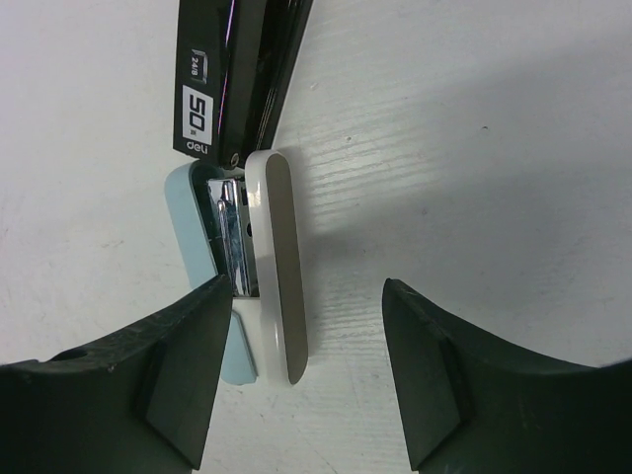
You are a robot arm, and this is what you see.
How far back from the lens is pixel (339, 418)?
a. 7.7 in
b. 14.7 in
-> a
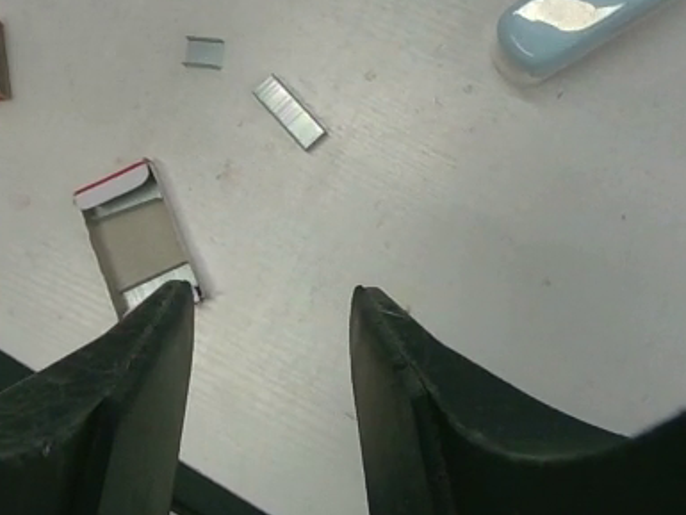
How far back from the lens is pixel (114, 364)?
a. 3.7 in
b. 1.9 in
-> a
